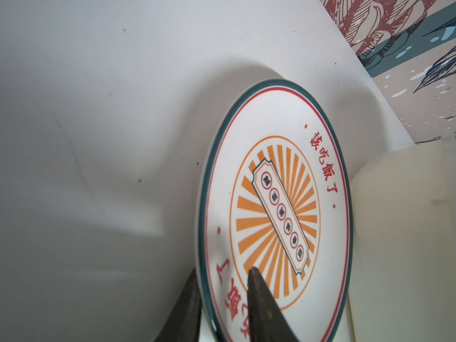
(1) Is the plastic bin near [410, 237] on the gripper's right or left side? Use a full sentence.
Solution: The plastic bin near [410, 237] lies to the gripper's right.
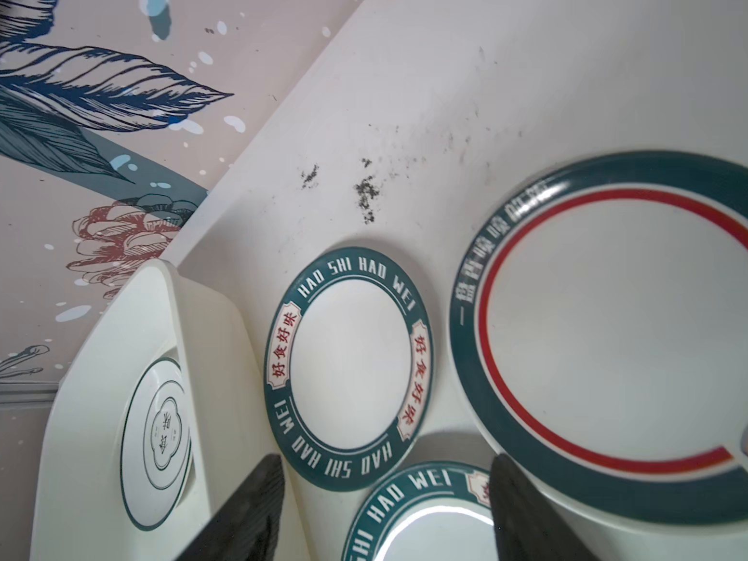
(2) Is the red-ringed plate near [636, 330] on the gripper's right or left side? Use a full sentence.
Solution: The red-ringed plate near [636, 330] lies to the gripper's right.
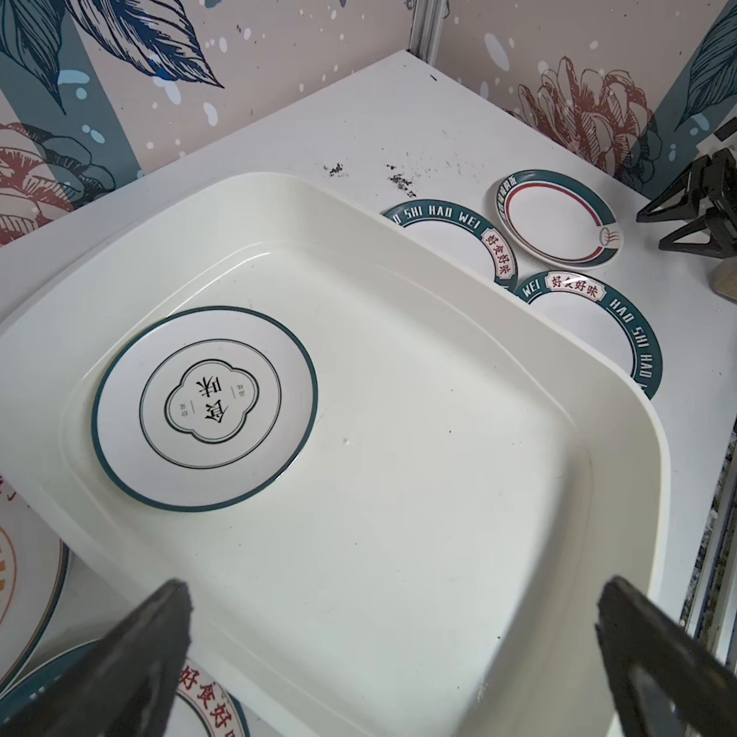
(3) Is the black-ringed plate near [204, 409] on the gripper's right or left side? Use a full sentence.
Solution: The black-ringed plate near [204, 409] lies to the gripper's left.
